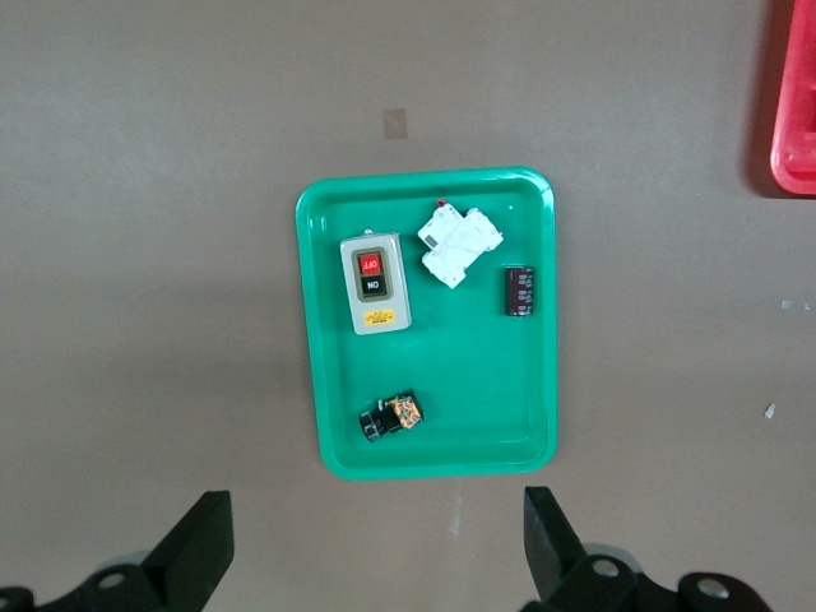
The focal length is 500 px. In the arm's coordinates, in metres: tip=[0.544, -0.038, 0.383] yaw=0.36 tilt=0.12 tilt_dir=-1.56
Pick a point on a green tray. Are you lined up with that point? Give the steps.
Green tray: at (491, 370)
Where the gripper would land: (417, 296)
Offset right in the picture: about 0.082 m
Offset up in the picture: about -0.085 m
Picture right, in the arm's axes = (cos(yaw), sin(yaw)) = (cos(0.36), sin(0.36)) = (0.936, 0.352)
Picture up, in the arm's axes = (-sin(yaw), cos(yaw)) = (-0.352, 0.936)
Move = offset right * picture right + offset up * picture up = 0.082 * (0.936, 0.352) + (-0.085) * (-0.352, 0.936) = (0.107, -0.051) m
New position = tip + move = (0.544, -0.038) + (0.107, -0.051) = (0.651, -0.089) m
Length of the move = sqrt(0.107^2 + (-0.051)^2) = 0.119 m
Lined up (within 0.02 m)? 0.119 >= 0.02, so no
